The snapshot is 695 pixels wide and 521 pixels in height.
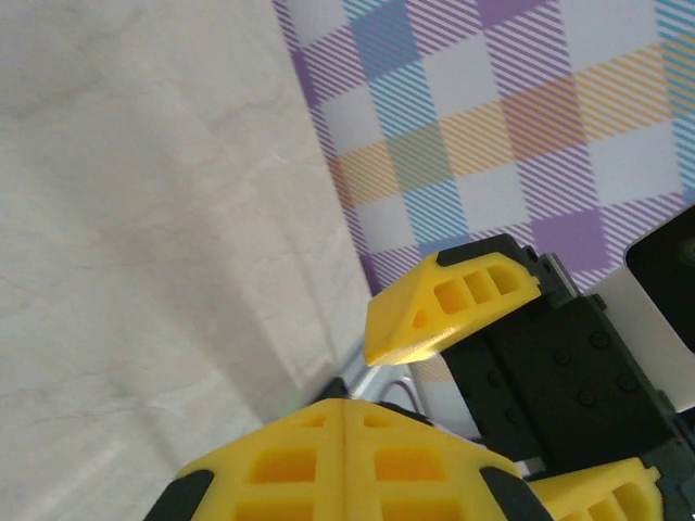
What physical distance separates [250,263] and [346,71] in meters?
0.358

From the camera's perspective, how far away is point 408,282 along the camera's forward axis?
139mm

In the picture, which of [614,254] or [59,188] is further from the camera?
[614,254]

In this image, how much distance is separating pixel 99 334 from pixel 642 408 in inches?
13.72

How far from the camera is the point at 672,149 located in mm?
509

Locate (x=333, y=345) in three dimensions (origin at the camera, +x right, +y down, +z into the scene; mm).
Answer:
(-10, 116, 592)

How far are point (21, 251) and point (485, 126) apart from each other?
21.68 inches

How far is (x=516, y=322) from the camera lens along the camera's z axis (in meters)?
0.171

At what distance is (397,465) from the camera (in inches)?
2.81

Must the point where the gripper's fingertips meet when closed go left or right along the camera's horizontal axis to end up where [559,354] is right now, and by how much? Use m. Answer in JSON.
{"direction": "right", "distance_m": 0.081}

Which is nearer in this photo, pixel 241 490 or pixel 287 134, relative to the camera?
pixel 241 490

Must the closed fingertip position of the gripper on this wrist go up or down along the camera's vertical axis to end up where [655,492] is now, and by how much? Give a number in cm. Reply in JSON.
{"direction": "down", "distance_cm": 3.1}

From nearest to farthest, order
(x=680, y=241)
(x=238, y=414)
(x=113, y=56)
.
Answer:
(x=680, y=241)
(x=113, y=56)
(x=238, y=414)

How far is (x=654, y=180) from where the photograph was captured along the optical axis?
52.8 centimetres

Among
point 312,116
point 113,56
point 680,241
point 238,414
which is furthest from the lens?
point 312,116

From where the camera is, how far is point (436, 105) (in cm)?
61.3

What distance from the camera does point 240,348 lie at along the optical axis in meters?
0.450

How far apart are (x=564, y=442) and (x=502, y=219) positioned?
0.510 meters

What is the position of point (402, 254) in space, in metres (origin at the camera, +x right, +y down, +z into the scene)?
(0.103, -0.012, 0.723)

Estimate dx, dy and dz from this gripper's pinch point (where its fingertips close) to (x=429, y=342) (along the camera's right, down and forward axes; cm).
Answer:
(2.8, -0.9, 4.7)

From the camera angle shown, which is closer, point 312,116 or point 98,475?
point 98,475

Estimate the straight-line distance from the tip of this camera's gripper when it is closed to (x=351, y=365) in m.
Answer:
0.539

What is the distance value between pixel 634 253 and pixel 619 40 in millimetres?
492

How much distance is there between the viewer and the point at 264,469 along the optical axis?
0.233 ft

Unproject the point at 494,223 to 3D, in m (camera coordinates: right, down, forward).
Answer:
(0.228, -0.058, 0.634)

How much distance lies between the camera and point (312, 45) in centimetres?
66.2

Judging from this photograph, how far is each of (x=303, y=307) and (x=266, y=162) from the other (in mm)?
190
